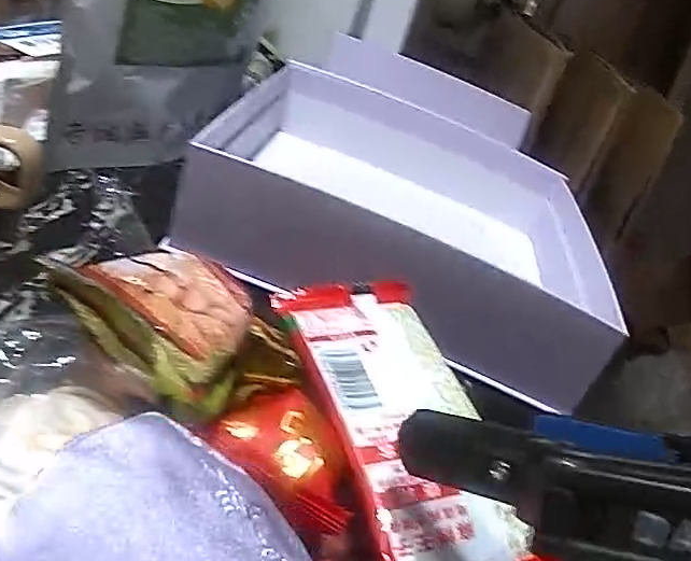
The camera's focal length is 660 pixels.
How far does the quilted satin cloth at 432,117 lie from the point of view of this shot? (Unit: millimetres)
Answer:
not in this picture
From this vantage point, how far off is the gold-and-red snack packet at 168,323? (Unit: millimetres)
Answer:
181 millimetres
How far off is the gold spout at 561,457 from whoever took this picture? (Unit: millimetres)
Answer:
can't see any gold spout
